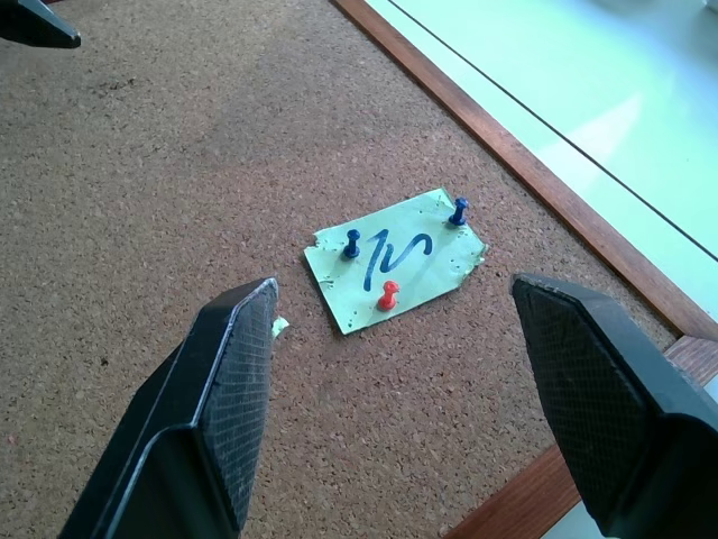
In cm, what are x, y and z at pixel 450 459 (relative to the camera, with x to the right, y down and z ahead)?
(3.5, 6.9, 15.9)

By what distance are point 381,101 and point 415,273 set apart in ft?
0.374

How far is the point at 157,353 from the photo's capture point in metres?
0.171

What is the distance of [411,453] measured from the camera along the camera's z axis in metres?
0.159

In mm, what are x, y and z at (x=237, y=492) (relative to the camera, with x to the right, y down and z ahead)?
(-18, 35, 68)

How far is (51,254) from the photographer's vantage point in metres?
0.189

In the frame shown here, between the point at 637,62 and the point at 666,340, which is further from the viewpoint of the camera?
the point at 637,62

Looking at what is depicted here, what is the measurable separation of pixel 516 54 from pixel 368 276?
0.213 metres

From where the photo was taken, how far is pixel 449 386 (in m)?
0.173

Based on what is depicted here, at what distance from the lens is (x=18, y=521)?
0.140 meters

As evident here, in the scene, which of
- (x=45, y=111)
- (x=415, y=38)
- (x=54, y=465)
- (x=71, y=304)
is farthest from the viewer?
(x=415, y=38)

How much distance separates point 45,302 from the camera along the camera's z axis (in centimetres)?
17.8

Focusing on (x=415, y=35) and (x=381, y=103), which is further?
(x=415, y=35)

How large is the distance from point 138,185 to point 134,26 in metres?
0.132

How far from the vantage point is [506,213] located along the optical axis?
21.8cm

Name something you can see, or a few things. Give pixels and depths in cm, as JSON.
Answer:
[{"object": "green note", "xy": [395, 259], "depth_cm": 20.0}]

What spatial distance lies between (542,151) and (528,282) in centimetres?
19.3

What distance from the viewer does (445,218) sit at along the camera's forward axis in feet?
0.698
